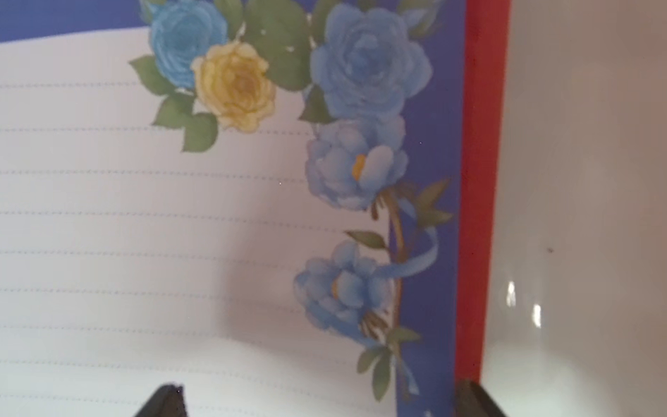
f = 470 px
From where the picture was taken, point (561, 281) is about 11 cm away.
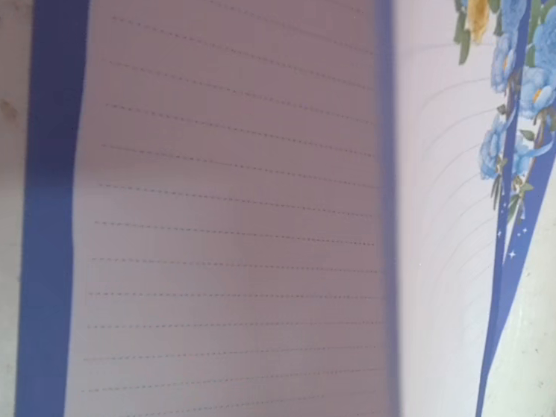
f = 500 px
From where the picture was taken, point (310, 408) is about 18 cm away.
